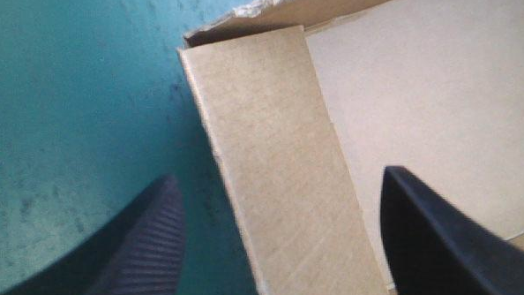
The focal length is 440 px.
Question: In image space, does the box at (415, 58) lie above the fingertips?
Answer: yes

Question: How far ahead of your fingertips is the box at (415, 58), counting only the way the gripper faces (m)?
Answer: 0.170 m

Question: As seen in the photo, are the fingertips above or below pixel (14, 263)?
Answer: above

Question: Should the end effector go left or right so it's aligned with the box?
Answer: right

